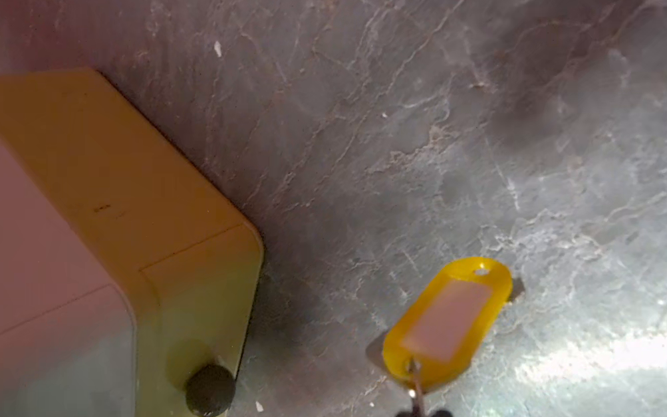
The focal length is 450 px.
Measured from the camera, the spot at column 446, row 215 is 182 mm away.
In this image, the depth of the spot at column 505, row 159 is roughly 155 mm.
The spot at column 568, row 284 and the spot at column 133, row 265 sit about 200 mm from each other.
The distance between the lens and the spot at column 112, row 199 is 268 mm.
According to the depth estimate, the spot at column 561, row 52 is 130 mm from the camera.
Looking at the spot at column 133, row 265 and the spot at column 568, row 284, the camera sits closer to the spot at column 568, row 284.
